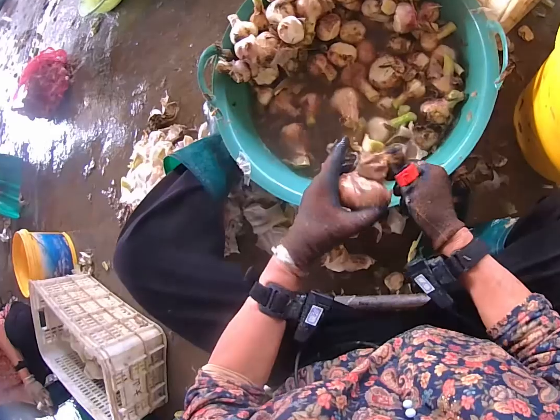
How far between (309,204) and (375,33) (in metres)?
0.415

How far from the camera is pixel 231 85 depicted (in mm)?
631

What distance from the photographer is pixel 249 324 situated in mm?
347

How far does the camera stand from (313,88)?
61.2cm

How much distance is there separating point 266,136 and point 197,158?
0.154 meters

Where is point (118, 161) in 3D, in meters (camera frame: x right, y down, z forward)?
(-0.593, -0.158, 1.042)

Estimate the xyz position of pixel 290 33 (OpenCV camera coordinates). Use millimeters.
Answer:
(3, -318, 524)

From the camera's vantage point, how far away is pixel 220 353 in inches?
13.63

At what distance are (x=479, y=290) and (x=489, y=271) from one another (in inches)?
1.02

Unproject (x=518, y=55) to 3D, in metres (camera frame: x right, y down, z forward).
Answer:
(0.523, -0.359, 0.515)

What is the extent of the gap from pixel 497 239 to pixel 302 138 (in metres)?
0.405

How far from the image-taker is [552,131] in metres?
0.351

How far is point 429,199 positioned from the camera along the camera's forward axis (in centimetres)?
33.0

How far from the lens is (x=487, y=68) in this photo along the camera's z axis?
0.424m

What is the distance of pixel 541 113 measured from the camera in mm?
367

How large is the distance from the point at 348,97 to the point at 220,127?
0.847ft

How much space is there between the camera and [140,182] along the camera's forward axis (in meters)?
0.764
